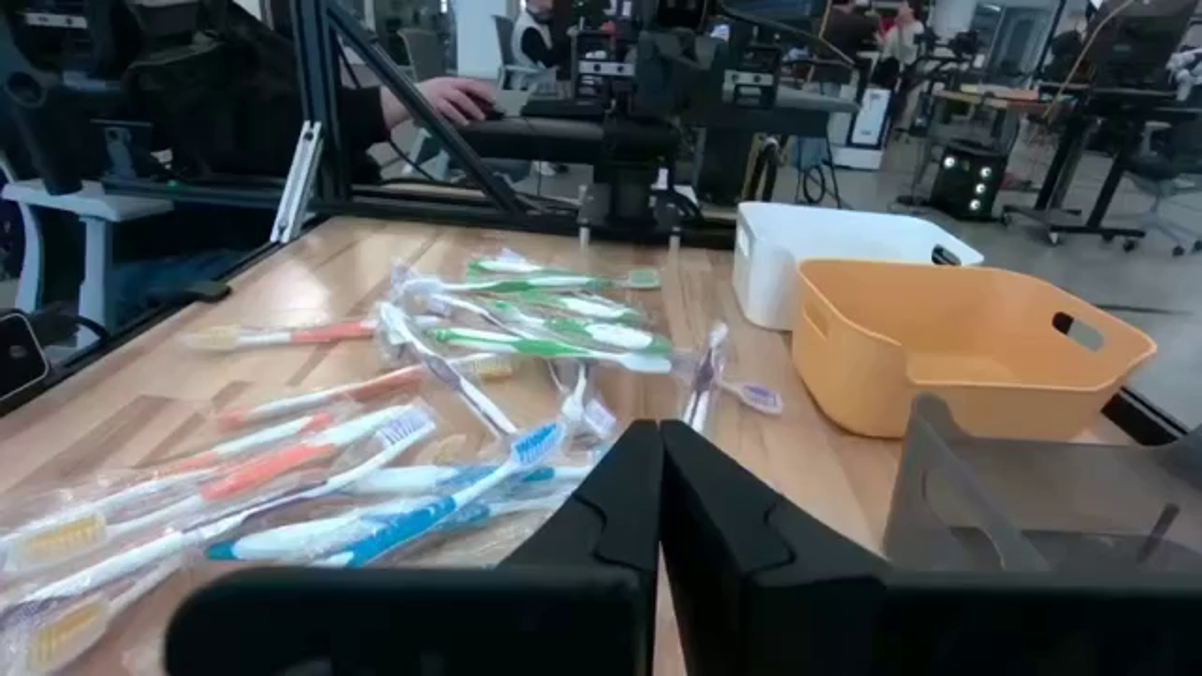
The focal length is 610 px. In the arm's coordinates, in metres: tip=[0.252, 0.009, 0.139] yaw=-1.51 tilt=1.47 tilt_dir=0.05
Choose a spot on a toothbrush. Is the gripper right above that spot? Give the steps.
Toothbrush: at (485, 340)
Going straight down, the gripper lands: below the image
Offset right in the image ≈ -0.083 m
Offset up in the image ≈ 0.305 m
Image right, in the arm's axes = (cos(yaw), sin(yaw)) = (cos(-1.51), sin(-1.51)) = (0.061, -0.998)
Image up, in the arm's axes = (-sin(yaw), cos(yaw)) = (0.998, 0.061)
Move = offset right × image right + offset up × image up = -0.083 × (0.061, -0.998) + 0.305 × (0.998, 0.061) = (0.299, 0.101) m
Goal = tip + move = (0.252, 0.009) + (0.299, 0.101) = (0.551, 0.110) m
Length of the move = √(0.299² + 0.101²) = 0.316 m
Lined up (within 0.02 m)? 0.316 ≥ 0.02, so no
